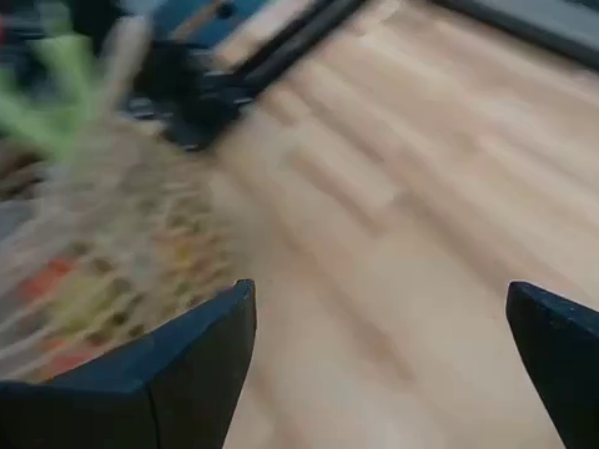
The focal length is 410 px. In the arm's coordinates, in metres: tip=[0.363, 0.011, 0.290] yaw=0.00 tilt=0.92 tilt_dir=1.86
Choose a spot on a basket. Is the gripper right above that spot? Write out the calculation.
Basket: at (116, 257)
Going straight down, the gripper lands at: (476, 403)
Error right in the image ≈ -0.260 m
Error up in the image ≈ 0.102 m
Image right, in the arm's axes = (cos(yaw), sin(yaw)) = (cos(0.00), sin(0.00)) = (1.000, 0.000)
Image up, in the arm's axes = (-sin(yaw), cos(yaw)) = (0.000, 1.000)
Move = error right × image right + error up × image up = -0.260 × (1.000, 0.000) + 0.102 × (0.000, 1.000) = (-0.260, 0.102) m
Target = tip + move = (0.363, 0.011) + (-0.260, 0.102) = (0.103, 0.113) m
Length of the move = √((-0.260)² + 0.102²) = 0.279 m
Lined up (within 0.02 m)? 0.279 ≥ 0.02, so no
